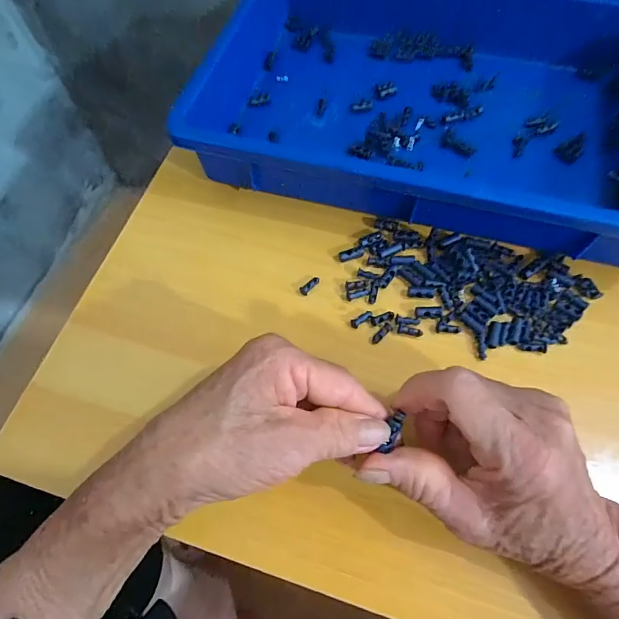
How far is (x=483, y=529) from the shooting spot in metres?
0.191

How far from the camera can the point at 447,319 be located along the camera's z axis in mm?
289

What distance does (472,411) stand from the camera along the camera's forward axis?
18.2 cm

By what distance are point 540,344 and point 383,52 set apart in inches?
12.30

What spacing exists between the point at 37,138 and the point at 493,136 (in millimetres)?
802

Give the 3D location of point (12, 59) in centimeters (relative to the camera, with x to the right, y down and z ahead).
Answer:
(-48.6, -40.9, 68.2)

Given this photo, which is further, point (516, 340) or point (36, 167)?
point (36, 167)

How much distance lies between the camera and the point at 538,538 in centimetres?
18.5

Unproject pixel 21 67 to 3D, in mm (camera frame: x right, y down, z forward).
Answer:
(-483, -406, 697)

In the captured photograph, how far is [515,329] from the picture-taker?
0.282 metres

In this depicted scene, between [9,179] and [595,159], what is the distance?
88.3 centimetres

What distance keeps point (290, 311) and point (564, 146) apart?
0.885 feet

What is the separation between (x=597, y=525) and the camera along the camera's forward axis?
0.632 ft

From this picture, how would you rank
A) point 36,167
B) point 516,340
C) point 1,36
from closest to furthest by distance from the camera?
point 516,340 < point 1,36 < point 36,167

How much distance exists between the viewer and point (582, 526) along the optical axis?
188 millimetres

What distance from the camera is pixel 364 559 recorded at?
0.234m

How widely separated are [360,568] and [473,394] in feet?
0.414

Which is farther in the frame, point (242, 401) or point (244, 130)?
point (244, 130)

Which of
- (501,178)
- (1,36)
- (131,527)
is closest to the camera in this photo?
(131,527)

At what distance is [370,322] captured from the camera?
0.292 metres

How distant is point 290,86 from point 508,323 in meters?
0.288

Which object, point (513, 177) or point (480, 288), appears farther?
point (513, 177)

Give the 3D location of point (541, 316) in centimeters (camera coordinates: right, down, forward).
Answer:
(16.0, 0.5, 28.7)
